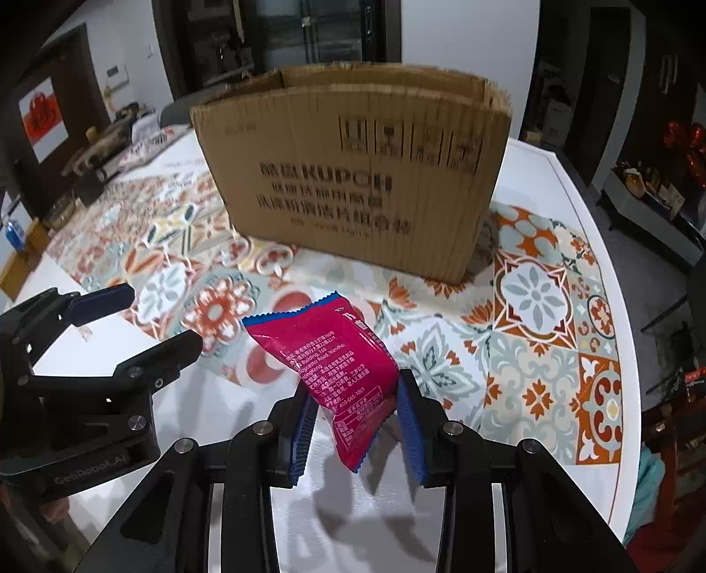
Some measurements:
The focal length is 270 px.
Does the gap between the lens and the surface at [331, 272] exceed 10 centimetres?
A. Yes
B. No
A
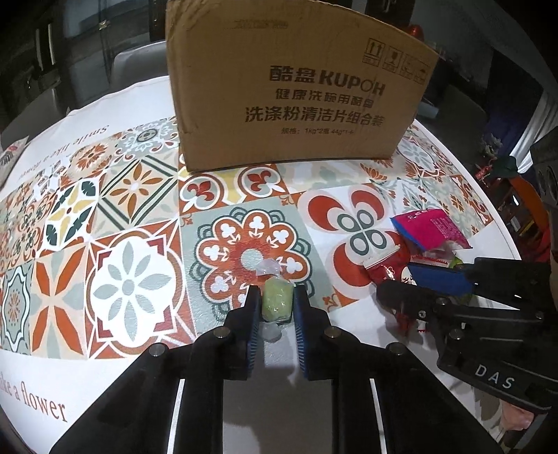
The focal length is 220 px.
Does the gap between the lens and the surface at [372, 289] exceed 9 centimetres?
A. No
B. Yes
B
